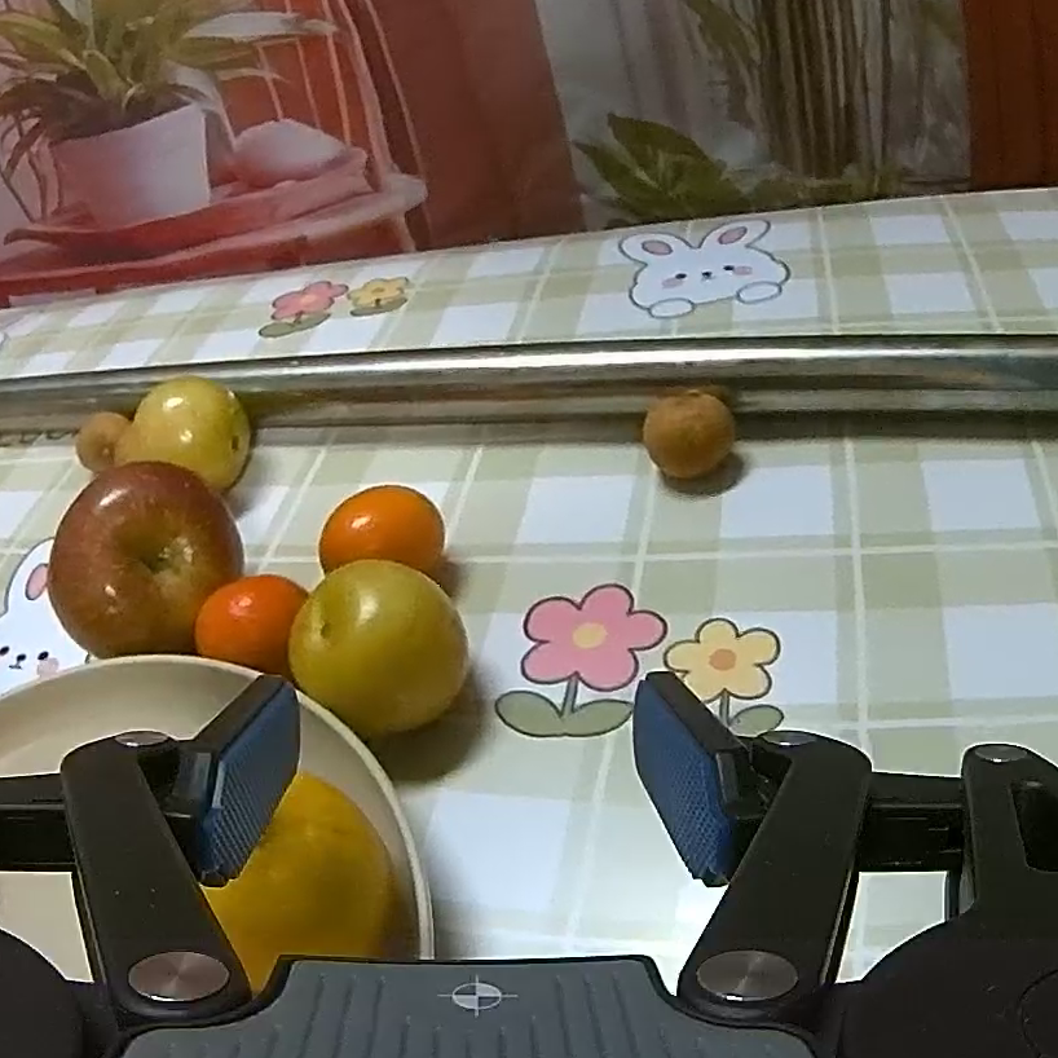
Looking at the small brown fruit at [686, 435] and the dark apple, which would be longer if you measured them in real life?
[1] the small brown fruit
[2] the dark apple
[2]
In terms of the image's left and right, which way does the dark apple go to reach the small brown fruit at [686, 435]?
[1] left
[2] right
[2]
